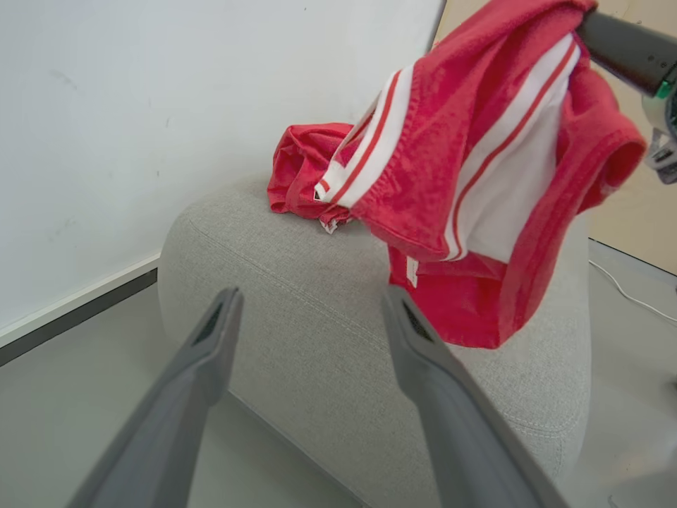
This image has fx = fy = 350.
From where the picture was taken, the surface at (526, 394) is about 334 millimetres away.
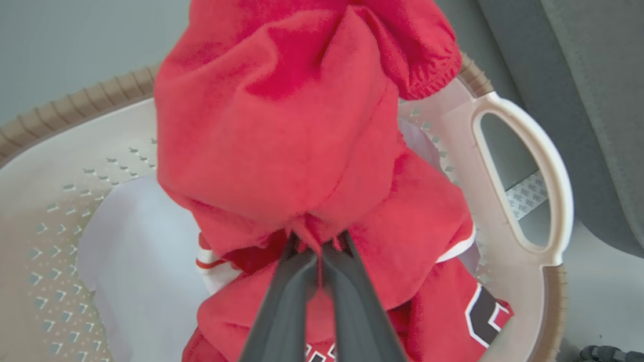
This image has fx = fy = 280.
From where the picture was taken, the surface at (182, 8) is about 294 millimetres away.
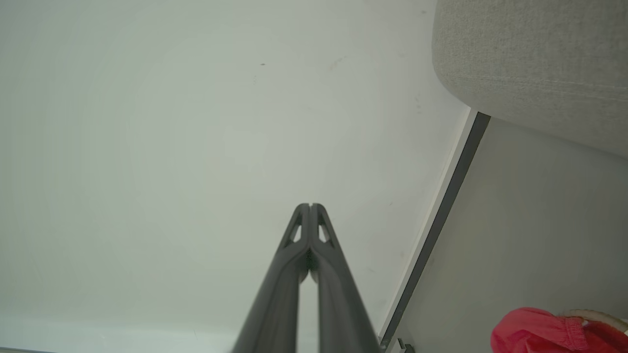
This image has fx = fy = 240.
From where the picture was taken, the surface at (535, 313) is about 326 millimetres away.
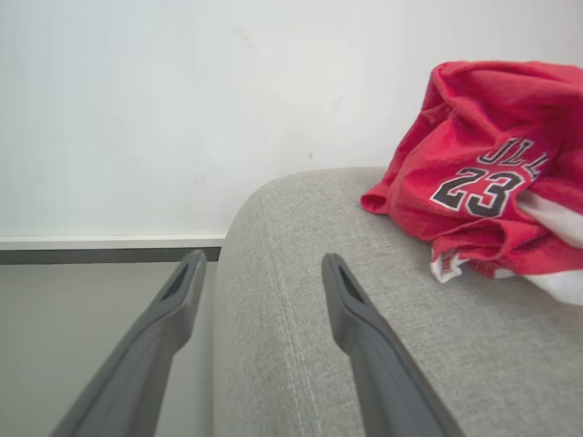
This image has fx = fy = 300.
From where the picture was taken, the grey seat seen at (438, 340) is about 142 millimetres away.
